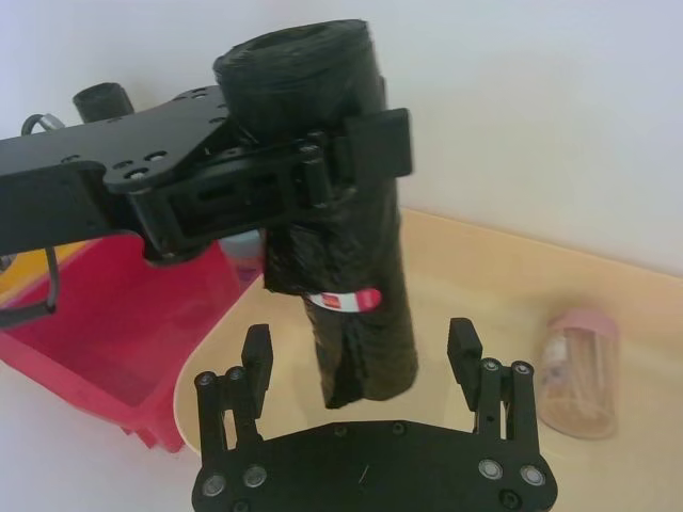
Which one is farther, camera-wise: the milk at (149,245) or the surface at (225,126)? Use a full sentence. I can't tell, because I don't see any milk.
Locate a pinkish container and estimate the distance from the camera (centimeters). (576,372), 29.0 centimeters
